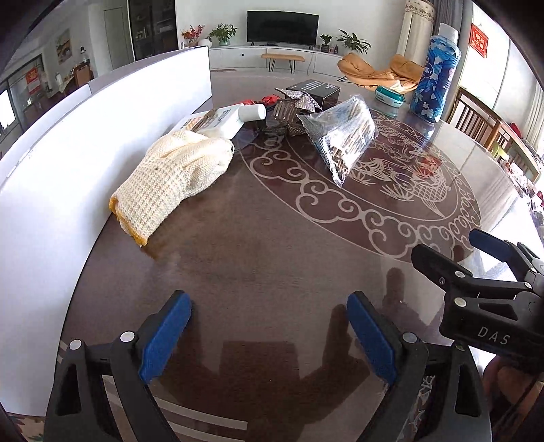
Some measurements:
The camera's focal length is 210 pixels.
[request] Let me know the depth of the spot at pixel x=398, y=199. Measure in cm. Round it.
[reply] That's 18 cm.
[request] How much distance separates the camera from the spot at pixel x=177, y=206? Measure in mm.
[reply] Looks like 160 mm.
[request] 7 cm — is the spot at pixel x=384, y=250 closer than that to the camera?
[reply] no
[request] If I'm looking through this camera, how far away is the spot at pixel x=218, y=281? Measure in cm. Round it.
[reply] About 13 cm.
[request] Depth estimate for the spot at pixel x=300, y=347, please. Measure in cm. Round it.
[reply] Depth: 11 cm.
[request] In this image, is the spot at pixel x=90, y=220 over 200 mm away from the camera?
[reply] no
